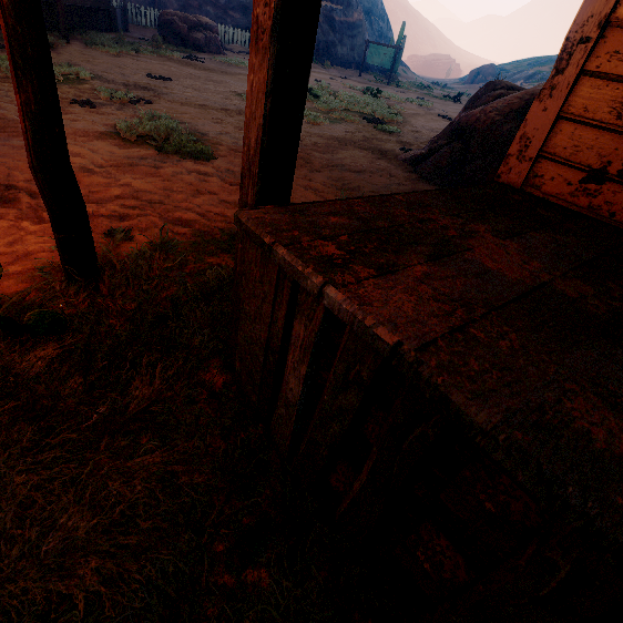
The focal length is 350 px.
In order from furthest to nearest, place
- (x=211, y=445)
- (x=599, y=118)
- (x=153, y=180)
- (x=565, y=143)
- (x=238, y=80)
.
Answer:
(x=238, y=80)
(x=153, y=180)
(x=565, y=143)
(x=599, y=118)
(x=211, y=445)

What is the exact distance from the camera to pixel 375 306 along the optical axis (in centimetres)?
89

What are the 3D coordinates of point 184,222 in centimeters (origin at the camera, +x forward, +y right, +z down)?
(322, -116, -82)

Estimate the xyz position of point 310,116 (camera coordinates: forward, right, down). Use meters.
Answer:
(8.27, -0.01, -4.62)

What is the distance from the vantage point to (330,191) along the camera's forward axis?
460 centimetres

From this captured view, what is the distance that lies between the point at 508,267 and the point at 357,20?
3576 centimetres

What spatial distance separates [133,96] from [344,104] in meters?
6.97

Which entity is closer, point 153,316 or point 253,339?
point 253,339

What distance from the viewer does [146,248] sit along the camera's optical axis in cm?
256

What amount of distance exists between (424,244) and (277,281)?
21.3 inches

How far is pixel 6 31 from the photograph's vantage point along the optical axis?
4.65ft

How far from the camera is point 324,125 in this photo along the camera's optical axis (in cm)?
815

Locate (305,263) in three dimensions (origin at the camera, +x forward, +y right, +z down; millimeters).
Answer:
(1008, -17, -139)

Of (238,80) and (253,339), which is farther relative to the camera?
(238,80)

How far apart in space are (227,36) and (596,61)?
1029 inches

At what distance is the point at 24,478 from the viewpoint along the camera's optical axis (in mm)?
1134

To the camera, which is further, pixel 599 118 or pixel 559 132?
pixel 559 132

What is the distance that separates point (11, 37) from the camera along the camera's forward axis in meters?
1.43

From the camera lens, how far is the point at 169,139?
16.5 ft

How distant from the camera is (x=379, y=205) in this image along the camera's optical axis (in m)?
1.52

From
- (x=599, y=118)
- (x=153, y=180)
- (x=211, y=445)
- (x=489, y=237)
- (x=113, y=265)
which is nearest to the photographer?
(x=489, y=237)

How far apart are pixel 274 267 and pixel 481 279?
2.26 feet

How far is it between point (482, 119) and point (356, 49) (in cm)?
2985
